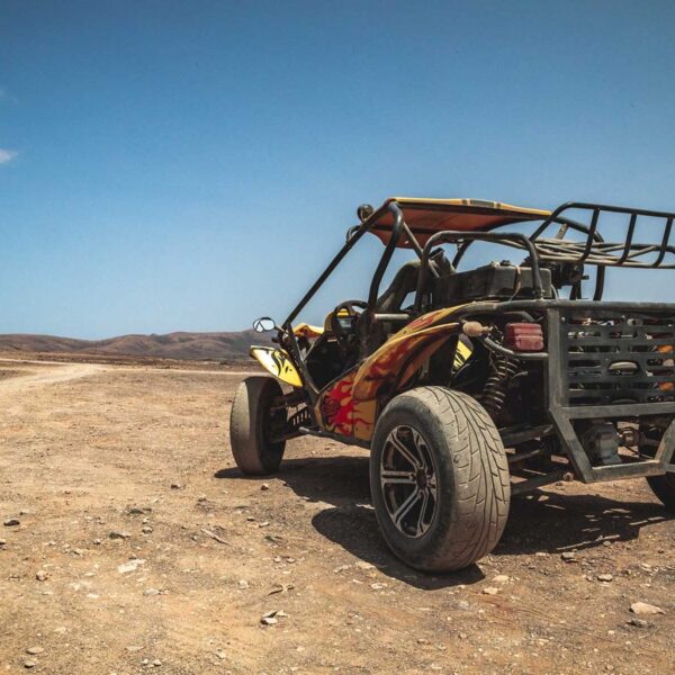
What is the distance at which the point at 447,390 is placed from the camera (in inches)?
150

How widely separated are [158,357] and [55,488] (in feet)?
102

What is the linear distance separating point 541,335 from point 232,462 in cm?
426

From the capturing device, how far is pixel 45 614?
9.77 ft

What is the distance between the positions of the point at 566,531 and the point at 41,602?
118 inches

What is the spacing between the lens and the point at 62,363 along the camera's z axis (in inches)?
919

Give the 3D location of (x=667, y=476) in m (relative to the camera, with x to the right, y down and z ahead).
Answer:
(2.18, 0.92, 4.72)

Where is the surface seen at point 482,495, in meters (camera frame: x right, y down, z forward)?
(0.68, 0.75, 3.38)

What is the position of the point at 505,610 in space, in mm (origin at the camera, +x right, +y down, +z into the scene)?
(741, 1203, 3158)

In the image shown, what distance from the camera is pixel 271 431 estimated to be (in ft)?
21.3

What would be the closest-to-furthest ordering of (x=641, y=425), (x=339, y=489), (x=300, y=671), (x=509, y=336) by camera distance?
(x=300, y=671)
(x=509, y=336)
(x=641, y=425)
(x=339, y=489)

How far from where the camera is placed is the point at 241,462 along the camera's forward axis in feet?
20.6

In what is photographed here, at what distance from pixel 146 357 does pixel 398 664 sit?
33.1 meters

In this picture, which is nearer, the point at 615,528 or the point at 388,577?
the point at 388,577

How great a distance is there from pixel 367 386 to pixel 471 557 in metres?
1.46

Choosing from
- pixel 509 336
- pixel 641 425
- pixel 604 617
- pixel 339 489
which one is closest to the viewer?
pixel 604 617

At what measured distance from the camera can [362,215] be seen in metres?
5.32

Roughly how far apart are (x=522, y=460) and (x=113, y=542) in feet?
8.08

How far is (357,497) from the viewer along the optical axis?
5391mm

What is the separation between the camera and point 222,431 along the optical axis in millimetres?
9211

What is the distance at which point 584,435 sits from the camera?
3930 millimetres

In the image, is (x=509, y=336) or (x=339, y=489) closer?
(x=509, y=336)

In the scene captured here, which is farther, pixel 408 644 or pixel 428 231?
pixel 428 231
